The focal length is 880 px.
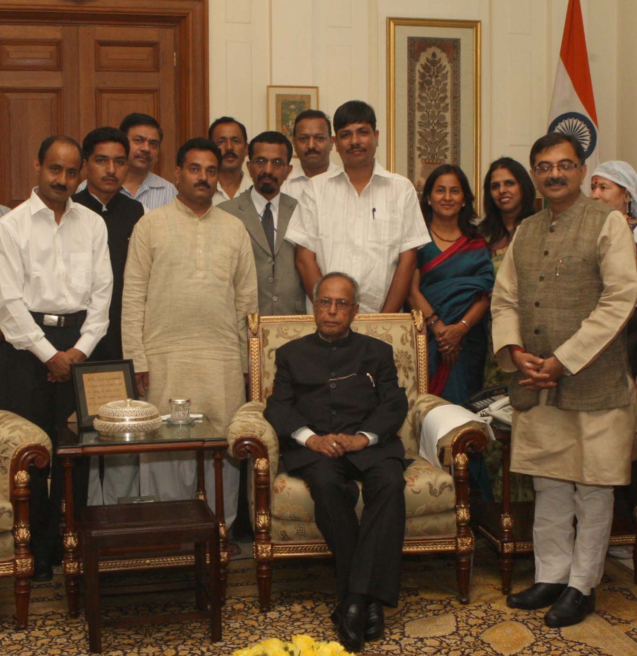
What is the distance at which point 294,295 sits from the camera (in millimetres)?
4066

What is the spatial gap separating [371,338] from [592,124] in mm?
3085

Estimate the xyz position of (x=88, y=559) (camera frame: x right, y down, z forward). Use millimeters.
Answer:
(-728, 733, 2785)

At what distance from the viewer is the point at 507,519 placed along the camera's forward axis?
339 centimetres

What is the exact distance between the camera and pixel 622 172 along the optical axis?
3.90 m

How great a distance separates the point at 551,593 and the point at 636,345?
3.67 feet

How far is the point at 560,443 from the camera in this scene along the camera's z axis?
10.3 ft

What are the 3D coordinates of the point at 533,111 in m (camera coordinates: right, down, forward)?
(1.47, -1.48, 6.05)

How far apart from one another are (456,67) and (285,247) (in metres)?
2.58

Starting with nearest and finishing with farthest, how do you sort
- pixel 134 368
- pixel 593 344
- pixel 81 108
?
pixel 593 344 < pixel 134 368 < pixel 81 108

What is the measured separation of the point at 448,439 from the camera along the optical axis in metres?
3.26

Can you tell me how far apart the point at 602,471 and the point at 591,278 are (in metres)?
0.67

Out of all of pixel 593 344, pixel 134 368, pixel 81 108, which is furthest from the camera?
pixel 81 108

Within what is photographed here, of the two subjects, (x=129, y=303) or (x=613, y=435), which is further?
(x=129, y=303)

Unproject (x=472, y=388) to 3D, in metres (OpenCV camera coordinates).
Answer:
(0.71, 0.28, 4.09)

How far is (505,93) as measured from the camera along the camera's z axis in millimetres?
6027

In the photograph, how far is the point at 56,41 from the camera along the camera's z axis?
5.68 m

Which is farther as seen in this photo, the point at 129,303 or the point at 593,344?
the point at 129,303

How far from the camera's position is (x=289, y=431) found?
3277 millimetres

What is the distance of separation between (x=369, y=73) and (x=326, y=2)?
1.76ft

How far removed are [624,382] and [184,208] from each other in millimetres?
1904

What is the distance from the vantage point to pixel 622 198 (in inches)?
155

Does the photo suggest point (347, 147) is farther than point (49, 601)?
Yes
